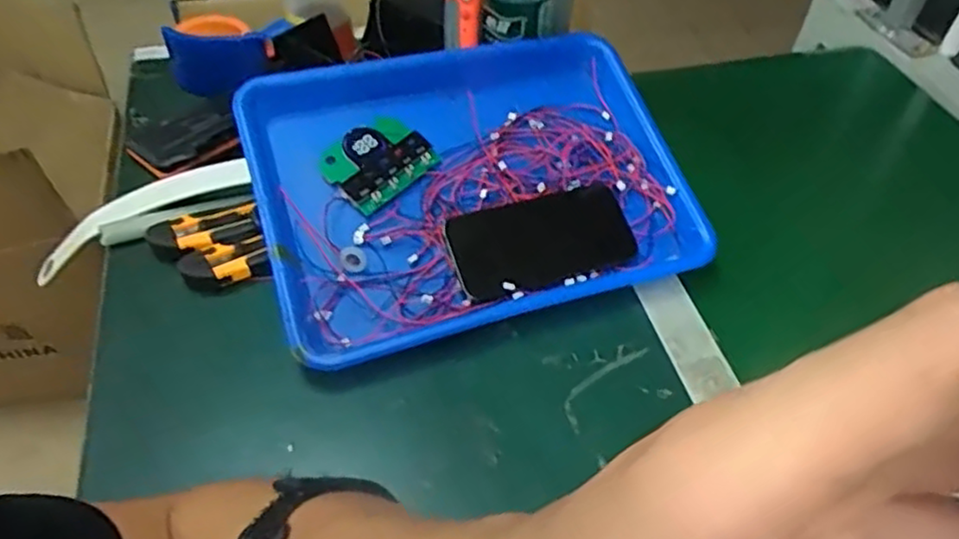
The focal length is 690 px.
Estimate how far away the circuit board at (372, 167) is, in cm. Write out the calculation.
Opposite edges: (341, 194), (419, 133)
True size across the line of sight: about 8.2 cm
Size in pixels = sqrt((419 - 341)^2 + (194 - 133)^2) = 99 px
Distance = focal length * true size / size in pixels = 690 * 8.2 / 99 = 57.2 cm
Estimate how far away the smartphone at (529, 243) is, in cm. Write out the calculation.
Opposite edges: (453, 264), (628, 223)
True size across the line of sight: about 14.0 cm
Size in pixels = sqrt((628 - 453)^2 + (264 - 223)^2) = 180 px
Distance = focal length * true size / size in pixels = 690 * 14.0 / 180 = 53.7 cm
